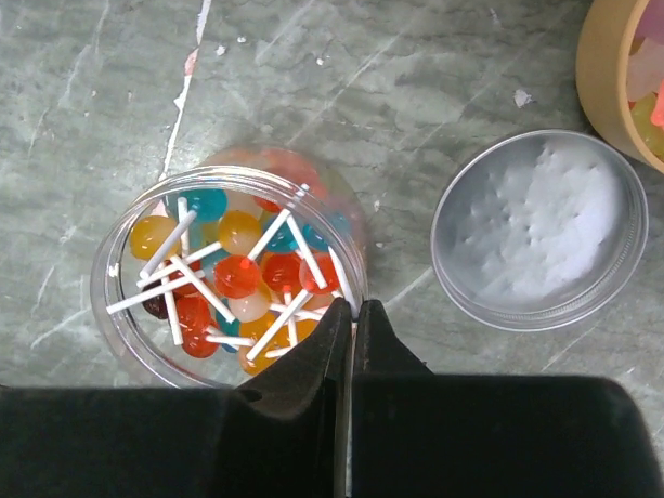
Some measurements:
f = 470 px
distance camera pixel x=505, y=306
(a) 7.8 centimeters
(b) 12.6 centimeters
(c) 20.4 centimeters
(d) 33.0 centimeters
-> (c)
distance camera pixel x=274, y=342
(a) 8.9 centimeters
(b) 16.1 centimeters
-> (b)
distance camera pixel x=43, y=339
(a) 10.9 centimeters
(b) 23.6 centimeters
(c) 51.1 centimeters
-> (b)
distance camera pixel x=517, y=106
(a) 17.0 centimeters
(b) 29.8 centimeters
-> (a)
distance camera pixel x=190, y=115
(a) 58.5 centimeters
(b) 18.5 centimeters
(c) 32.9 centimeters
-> (b)
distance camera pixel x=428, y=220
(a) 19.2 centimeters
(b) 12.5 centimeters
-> (a)
